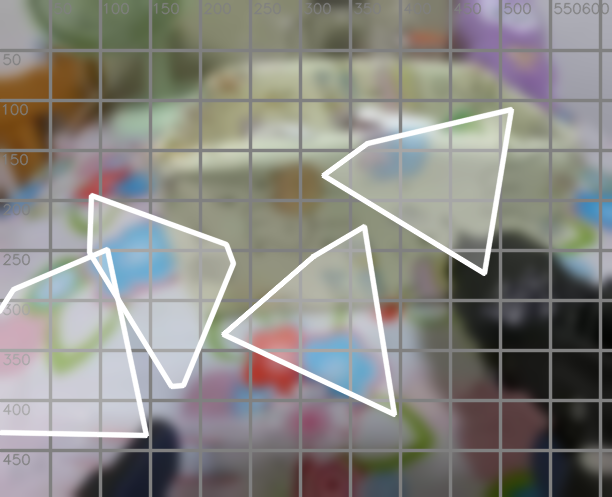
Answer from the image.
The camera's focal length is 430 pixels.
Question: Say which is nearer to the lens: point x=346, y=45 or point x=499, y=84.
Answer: Point x=499, y=84

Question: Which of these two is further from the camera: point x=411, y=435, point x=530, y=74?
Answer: Point x=530, y=74

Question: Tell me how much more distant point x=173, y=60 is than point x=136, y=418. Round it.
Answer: 43 centimeters

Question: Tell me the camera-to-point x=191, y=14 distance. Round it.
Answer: 57 centimeters

